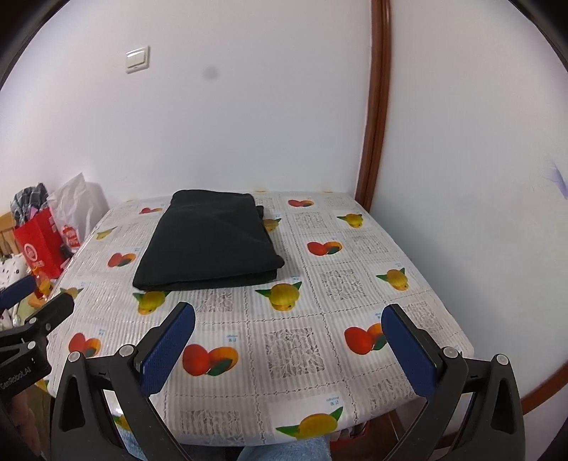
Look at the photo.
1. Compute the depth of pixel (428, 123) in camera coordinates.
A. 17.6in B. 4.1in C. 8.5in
A
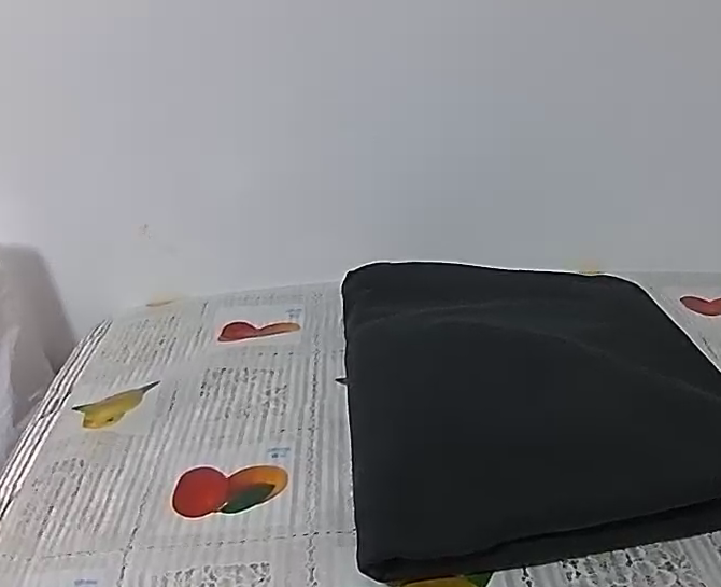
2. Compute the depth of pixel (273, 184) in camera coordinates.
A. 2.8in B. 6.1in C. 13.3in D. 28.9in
D
